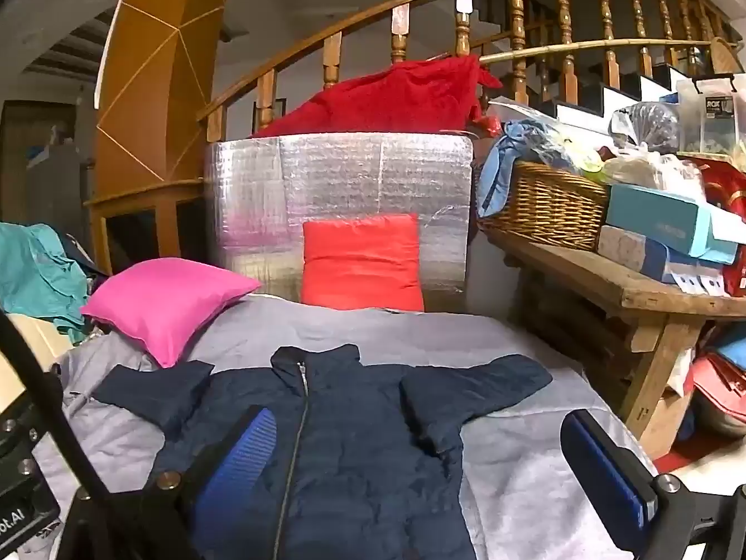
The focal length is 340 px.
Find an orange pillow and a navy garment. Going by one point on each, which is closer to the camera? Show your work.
Orange pillow: pixel (365, 263), depth ≈ 111.9 cm
Navy garment: pixel (377, 558), depth ≈ 31.4 cm
Comparison: 31.4 < 111.9
Closer: navy garment
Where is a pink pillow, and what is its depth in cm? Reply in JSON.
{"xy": [160, 300], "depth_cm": 64.9}
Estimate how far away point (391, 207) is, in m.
1.206
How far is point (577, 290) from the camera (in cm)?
70.0
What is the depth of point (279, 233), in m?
1.193
